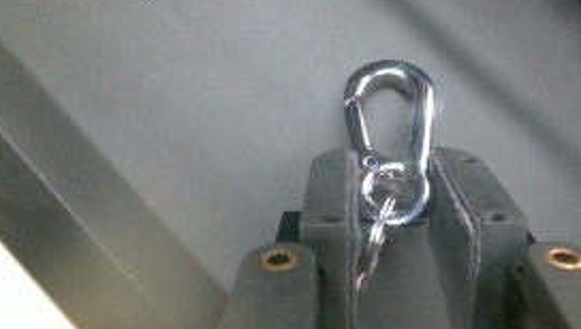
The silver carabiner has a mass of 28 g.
Input: I need to know: is the point at pixel (165, 43) over 30 cm from the camera? Write 1 for yes and 0 for no.
Output: 0
Input: Which sits in front relative to the camera, the spot at pixel (351, 189) or the spot at pixel (409, 43)? Reply in plain English.
Output: Comparing how far the spot at pixel (351, 189) and the spot at pixel (409, 43) are from the camera, the nearer is the spot at pixel (351, 189).
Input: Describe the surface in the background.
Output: A plain, smooth grey surface
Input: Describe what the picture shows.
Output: A shiny silver carabiner with a small split ring attached is held between the dark jaws of a gripper, above a plain grey surface.
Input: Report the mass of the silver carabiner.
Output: The silver carabiner has a mass of 28 g.
Input: The silver snap hook at pixel (387, 131) and the point at pixel (16, 193): which one is nearer to the camera? Reply in plain English.
Output: Depth-wise, of the silver snap hook at pixel (387, 131) and the point at pixel (16, 193), the nearer is the silver snap hook.
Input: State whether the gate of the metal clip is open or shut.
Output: The gate of the clip is shut.
